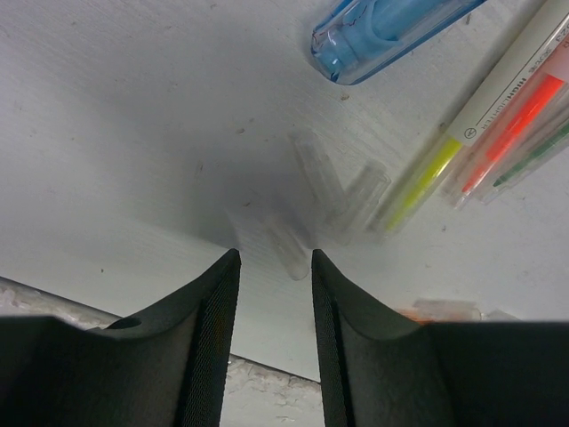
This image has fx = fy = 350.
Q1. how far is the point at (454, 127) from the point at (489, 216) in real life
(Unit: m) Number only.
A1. 0.049

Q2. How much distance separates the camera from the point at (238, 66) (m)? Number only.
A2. 0.105

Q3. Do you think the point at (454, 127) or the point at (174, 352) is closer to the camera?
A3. point at (174, 352)

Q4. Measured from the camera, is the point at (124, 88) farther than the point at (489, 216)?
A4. Nope.

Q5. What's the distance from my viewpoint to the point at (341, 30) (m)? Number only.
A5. 0.090

